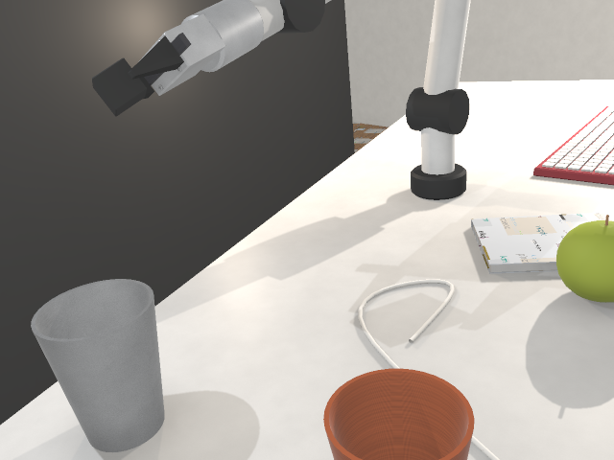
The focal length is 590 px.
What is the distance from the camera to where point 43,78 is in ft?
2.81

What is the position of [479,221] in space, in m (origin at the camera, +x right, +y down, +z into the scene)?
(0.220, -0.010, 0.750)

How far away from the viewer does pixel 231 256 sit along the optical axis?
75.6cm

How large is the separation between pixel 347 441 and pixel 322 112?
1.41m

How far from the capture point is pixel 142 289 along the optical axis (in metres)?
0.46

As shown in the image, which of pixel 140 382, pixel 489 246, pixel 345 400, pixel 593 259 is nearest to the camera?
pixel 345 400

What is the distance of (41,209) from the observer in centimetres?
87.6

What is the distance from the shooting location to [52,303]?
45.1 centimetres

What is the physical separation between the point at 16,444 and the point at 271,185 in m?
1.05

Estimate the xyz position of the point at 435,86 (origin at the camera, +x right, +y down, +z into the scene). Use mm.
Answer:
(180, -201, 822)

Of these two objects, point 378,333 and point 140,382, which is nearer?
point 140,382

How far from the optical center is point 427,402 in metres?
0.36

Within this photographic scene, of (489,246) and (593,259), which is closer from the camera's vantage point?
(593,259)

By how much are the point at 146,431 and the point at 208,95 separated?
87.3 centimetres

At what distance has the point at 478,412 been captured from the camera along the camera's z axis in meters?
0.45

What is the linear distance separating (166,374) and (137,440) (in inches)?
3.54

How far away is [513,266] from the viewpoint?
2.112ft

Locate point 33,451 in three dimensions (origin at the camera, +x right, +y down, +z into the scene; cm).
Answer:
(-21.6, 17.5, 46.1)

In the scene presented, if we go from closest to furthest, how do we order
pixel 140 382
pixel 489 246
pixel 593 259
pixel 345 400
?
pixel 345 400 < pixel 140 382 < pixel 593 259 < pixel 489 246

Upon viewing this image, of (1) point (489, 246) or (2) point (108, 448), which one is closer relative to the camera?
(2) point (108, 448)

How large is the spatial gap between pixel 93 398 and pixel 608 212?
2.089 ft

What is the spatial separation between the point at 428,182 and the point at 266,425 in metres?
0.50

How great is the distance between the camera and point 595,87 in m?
1.44
